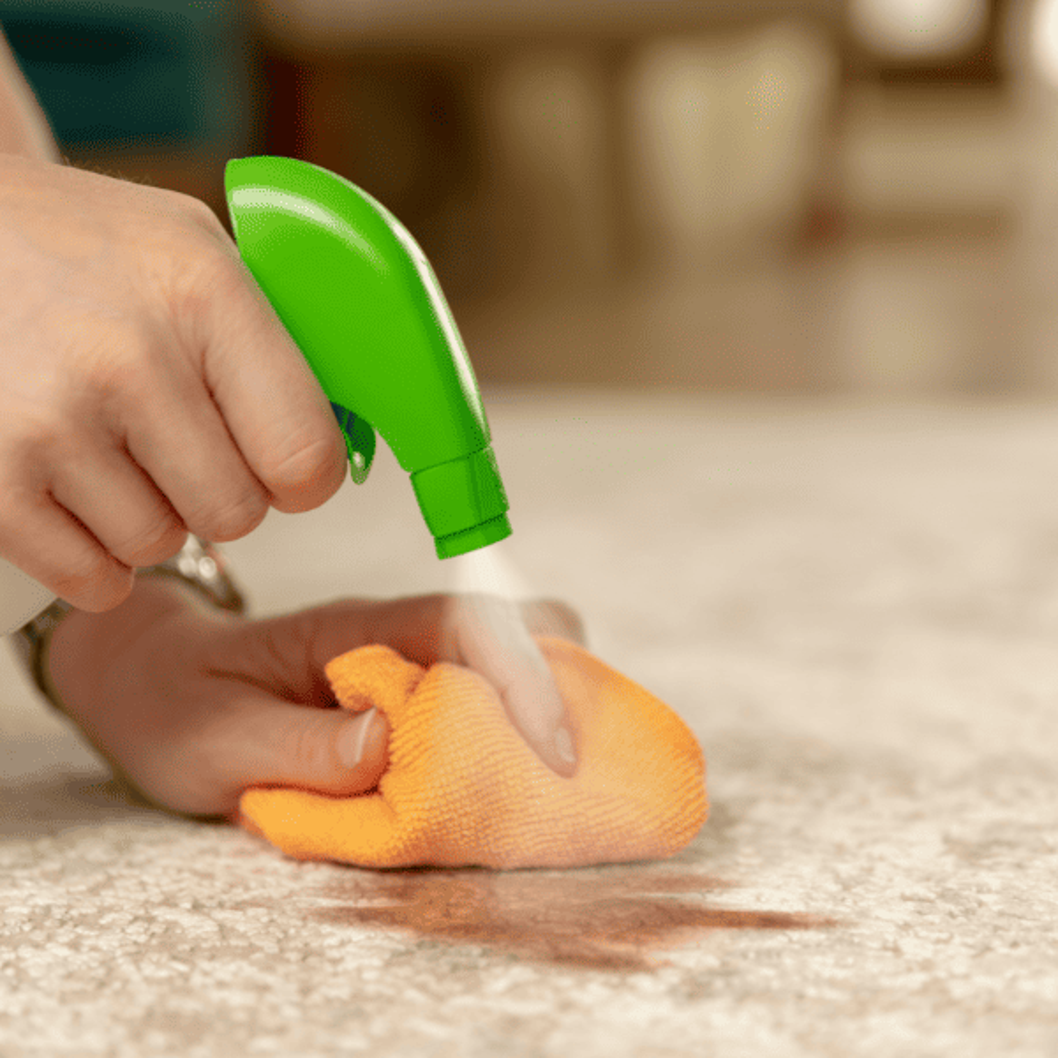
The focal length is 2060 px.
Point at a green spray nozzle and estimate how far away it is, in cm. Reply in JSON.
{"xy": [372, 335], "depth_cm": 48.2}
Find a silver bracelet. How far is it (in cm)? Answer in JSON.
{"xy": [178, 566], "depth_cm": 61.5}
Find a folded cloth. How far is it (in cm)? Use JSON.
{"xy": [496, 774], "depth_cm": 51.0}
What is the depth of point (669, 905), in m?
0.498
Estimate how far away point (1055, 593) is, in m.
0.809
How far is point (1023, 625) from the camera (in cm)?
76.1
